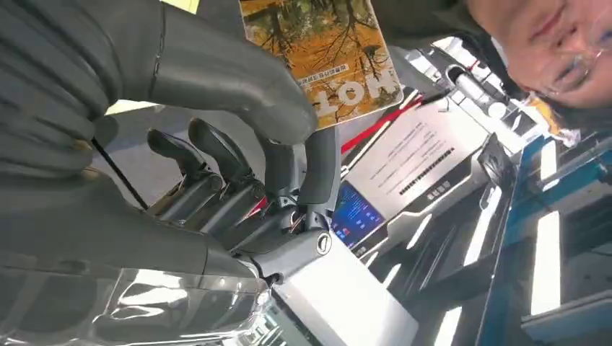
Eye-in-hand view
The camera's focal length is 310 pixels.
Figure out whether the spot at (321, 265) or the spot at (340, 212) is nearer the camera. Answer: The spot at (321, 265)
